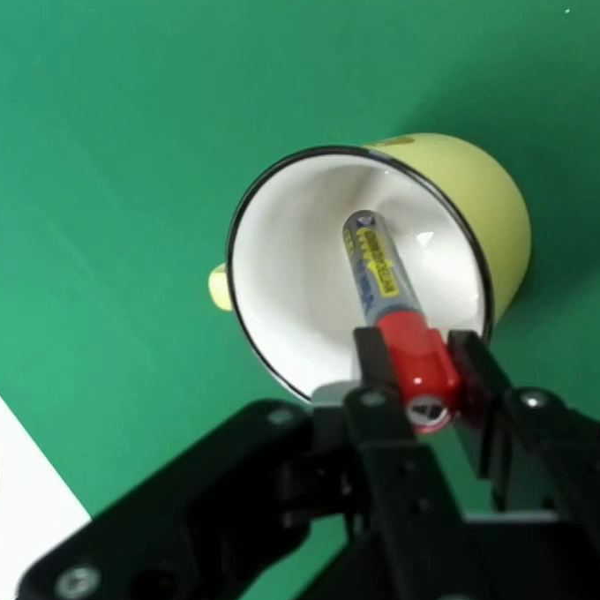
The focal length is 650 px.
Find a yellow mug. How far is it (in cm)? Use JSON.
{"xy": [423, 178], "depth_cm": 18.9}
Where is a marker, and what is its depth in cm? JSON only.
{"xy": [392, 309], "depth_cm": 18.3}
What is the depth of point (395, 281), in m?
0.197
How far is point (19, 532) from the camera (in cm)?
61.1
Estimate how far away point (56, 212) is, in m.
0.406
